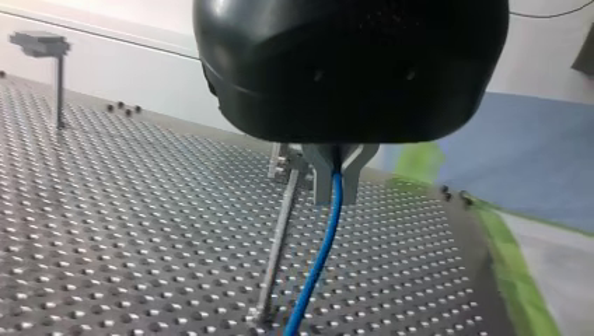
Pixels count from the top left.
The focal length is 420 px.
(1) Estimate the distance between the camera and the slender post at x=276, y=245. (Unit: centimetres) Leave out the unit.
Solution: 28.0
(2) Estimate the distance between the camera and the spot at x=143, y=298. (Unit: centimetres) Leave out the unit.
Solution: 29.7
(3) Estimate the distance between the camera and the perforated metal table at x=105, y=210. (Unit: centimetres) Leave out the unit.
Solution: 38.7
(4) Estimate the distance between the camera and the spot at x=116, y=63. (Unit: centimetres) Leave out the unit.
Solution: 114.0
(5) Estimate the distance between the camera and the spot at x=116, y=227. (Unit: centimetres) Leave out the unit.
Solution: 36.7
